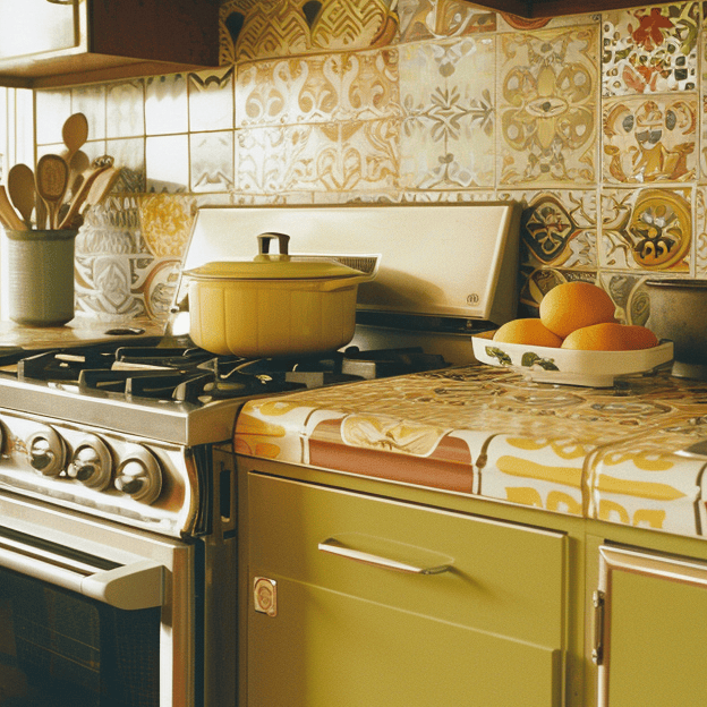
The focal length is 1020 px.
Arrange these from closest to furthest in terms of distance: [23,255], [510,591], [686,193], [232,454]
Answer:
1. [510,591]
2. [232,454]
3. [686,193]
4. [23,255]

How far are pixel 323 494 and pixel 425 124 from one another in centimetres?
90

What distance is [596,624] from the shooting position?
979 mm

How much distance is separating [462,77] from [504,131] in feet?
0.44

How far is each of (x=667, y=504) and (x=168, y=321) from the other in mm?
1408

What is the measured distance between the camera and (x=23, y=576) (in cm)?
159

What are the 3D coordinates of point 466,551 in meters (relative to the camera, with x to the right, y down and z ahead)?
(0.12, 0.20, 1.07)

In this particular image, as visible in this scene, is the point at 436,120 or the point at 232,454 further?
the point at 436,120

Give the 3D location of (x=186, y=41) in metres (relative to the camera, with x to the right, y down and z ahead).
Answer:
(-0.36, -0.67, 2.18)

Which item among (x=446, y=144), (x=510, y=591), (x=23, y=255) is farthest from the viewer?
(x=23, y=255)

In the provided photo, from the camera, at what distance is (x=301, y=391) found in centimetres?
134

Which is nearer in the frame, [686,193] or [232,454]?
[232,454]

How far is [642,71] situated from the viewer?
157cm

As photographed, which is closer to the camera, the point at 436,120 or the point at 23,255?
the point at 436,120

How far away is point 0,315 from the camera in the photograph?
9.38 feet

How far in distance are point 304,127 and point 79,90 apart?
2.59 feet

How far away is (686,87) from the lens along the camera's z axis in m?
1.53

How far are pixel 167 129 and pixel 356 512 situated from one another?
1449 mm

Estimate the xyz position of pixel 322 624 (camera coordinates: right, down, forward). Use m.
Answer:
(-0.03, 0.31, 1.21)

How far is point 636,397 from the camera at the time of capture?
1.29 m

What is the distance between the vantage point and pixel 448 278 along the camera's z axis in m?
1.74

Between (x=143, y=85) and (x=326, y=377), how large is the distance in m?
1.25

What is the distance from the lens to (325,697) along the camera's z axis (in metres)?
1.21
